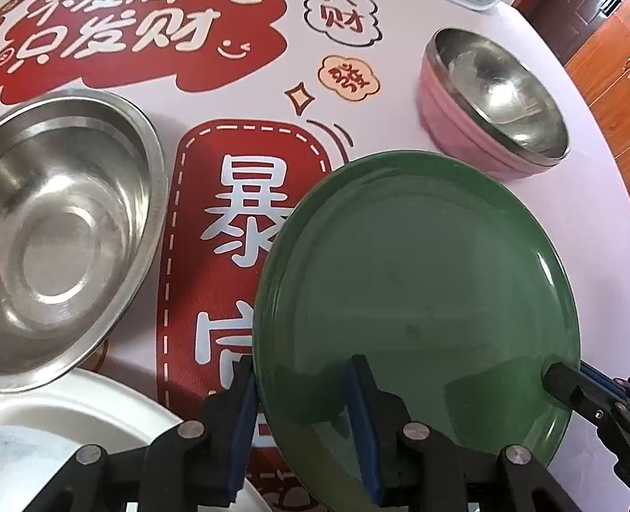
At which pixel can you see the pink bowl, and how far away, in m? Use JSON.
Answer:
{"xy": [490, 108], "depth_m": 0.221}

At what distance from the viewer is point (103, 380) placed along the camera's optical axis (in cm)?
12.2

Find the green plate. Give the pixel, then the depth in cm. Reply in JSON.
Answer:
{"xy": [418, 304], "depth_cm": 14.8}

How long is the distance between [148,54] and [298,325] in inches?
9.57

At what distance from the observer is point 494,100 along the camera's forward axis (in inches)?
8.59

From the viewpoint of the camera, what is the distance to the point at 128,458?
65mm

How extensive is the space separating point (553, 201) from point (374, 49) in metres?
0.211

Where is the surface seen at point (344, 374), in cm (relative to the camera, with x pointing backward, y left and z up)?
(-12.3, -1.1, -4.4)

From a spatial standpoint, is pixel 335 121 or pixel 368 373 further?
pixel 335 121

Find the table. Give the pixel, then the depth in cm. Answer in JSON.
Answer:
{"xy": [412, 30], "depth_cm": 30.2}

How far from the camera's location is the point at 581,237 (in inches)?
9.85

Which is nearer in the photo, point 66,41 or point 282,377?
point 282,377

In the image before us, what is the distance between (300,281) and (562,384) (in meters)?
0.147

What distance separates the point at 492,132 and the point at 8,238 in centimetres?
29.2

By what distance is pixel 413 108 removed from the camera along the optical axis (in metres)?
0.247

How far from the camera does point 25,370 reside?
9.0 centimetres

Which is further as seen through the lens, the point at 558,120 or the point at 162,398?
the point at 558,120

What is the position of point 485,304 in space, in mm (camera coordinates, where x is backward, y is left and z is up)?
(-157, -86, -23)

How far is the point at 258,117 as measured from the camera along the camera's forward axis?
8.29 inches

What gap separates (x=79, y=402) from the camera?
11.4cm
